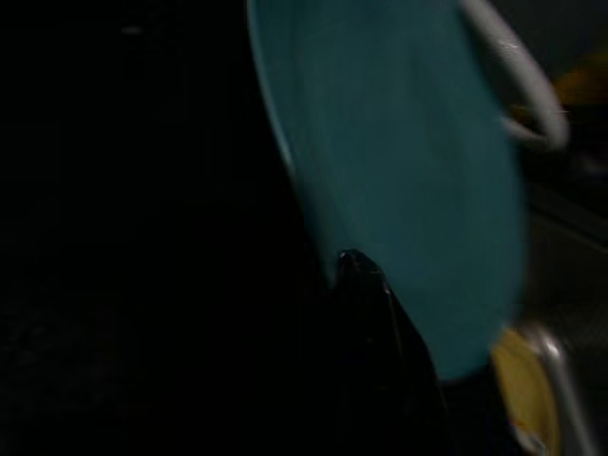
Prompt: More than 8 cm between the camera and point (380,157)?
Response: yes

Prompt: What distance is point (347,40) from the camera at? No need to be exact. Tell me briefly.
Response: Maybe 16 cm.

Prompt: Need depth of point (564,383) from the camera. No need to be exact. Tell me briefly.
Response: Depth: 47 cm.

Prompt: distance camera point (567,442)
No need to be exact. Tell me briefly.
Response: I'd estimate 44 cm.

